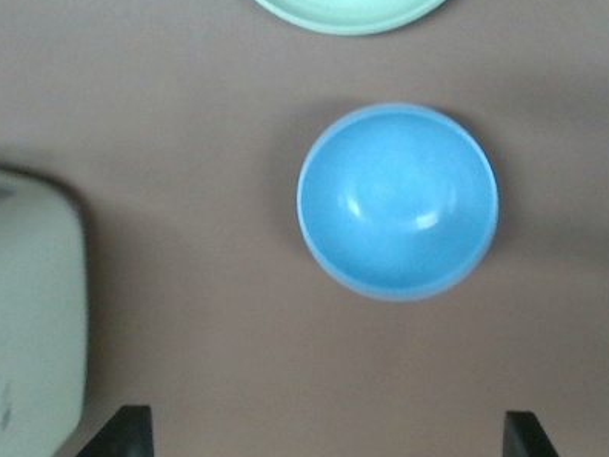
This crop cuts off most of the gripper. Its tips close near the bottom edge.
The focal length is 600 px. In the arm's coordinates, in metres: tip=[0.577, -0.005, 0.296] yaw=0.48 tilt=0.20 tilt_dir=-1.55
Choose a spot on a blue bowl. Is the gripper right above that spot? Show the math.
Blue bowl: pixel (397, 191)
Spot straight below the gripper: (387, 194)
Offset right in the picture ≈ 0.007 m
Offset up in the picture ≈ 0.003 m
Picture right, in the arm's axes = (cos(yaw), sin(yaw)) = (cos(0.48), sin(0.48)) = (0.887, 0.462)
Picture up, in the arm's axes = (-sin(yaw), cos(yaw)) = (-0.462, 0.887)
Move = offset right * picture right + offset up * picture up = 0.007 * (0.887, 0.462) + 0.003 * (-0.462, 0.887) = (0.005, 0.006) m
New position = tip + move = (0.577, -0.005) + (0.005, 0.006) = (0.582, 0.001) m
Distance to move = sqrt(0.005^2 + 0.006^2) = 0.008 m
Lined up (within 0.02 m)? 0.008 < 0.02, so yes
